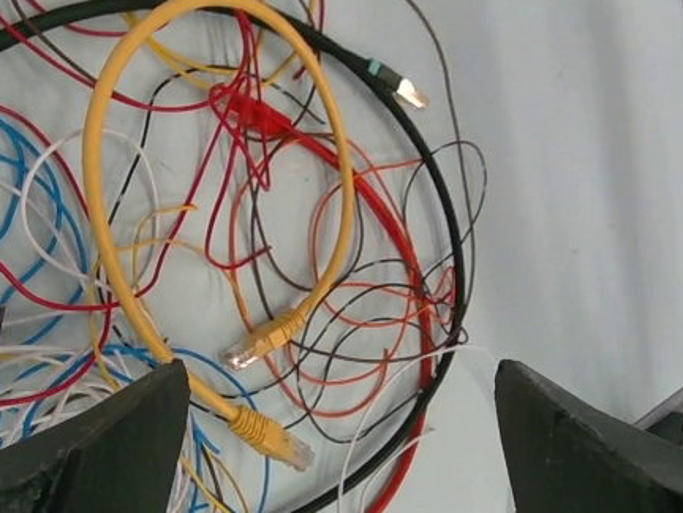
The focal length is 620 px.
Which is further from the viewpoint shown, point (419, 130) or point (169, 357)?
point (419, 130)

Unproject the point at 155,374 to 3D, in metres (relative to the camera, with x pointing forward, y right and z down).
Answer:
(0.130, -0.039, 0.025)

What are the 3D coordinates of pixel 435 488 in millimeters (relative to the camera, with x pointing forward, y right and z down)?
(366, 57, 141)

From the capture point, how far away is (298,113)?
0.32m

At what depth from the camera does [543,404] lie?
0.11 metres

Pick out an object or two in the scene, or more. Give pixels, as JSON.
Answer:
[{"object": "yellow patch cable", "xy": [193, 7]}, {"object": "black cable", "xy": [454, 282]}]

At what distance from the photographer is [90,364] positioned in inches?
9.21

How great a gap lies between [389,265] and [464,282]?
54 millimetres

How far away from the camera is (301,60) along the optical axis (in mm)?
301

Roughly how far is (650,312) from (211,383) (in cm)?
44.5

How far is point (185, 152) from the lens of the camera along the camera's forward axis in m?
0.28

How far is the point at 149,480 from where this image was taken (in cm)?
11.7

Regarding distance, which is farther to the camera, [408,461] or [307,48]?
[408,461]

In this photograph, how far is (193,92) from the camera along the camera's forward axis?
0.927 feet

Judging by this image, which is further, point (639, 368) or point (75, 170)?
point (639, 368)

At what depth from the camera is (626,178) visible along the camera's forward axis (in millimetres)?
542

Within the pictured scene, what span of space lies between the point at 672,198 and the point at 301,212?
0.45 meters

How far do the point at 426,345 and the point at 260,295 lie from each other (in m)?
0.12
